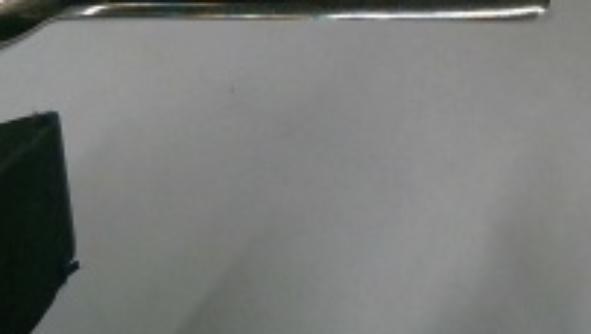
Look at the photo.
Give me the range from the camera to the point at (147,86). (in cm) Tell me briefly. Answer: It's 15.7 cm away.
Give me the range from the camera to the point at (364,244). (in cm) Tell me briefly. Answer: Its depth is about 13.8 cm.
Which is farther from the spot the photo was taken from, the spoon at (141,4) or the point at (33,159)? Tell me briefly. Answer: the spoon at (141,4)
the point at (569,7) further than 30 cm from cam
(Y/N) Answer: N
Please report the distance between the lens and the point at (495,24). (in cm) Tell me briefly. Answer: About 17.4 cm from the camera.
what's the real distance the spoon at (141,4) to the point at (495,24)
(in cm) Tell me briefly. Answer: About 9.8 cm.
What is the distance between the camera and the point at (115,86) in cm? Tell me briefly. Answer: Approximately 15.7 cm.
